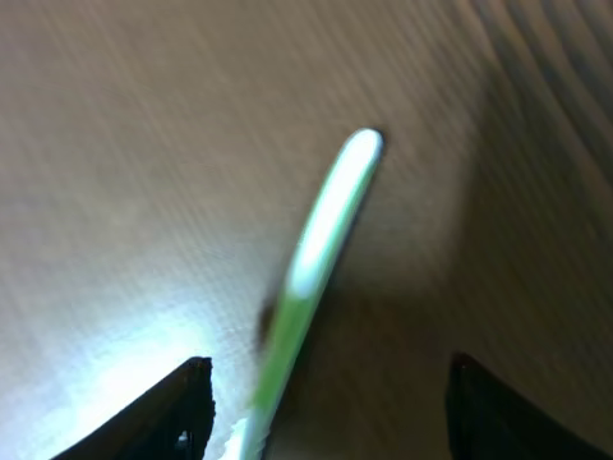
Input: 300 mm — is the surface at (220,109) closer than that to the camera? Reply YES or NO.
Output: YES
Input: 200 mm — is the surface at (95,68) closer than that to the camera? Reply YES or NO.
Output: YES
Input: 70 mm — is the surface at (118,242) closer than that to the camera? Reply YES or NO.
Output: NO
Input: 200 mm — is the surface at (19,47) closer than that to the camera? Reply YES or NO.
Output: YES
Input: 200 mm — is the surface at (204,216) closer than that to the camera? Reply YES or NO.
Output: YES
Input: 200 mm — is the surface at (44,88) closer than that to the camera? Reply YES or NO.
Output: YES
